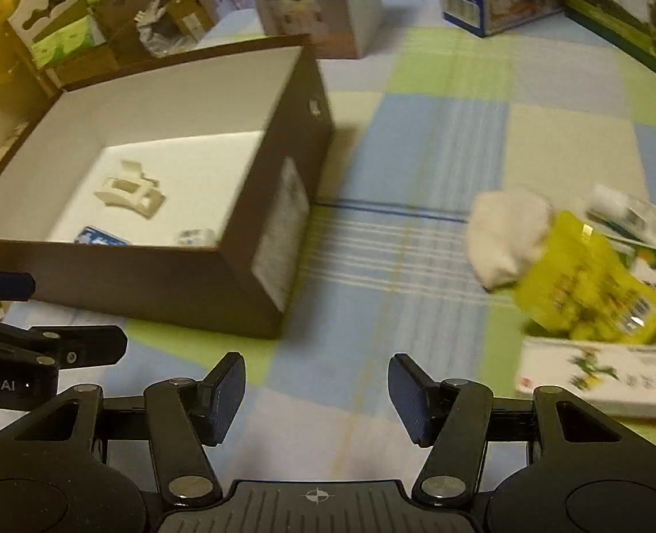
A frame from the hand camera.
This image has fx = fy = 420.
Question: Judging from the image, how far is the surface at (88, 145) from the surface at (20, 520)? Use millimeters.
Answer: 550

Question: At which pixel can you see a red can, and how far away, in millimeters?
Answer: No red can in this image

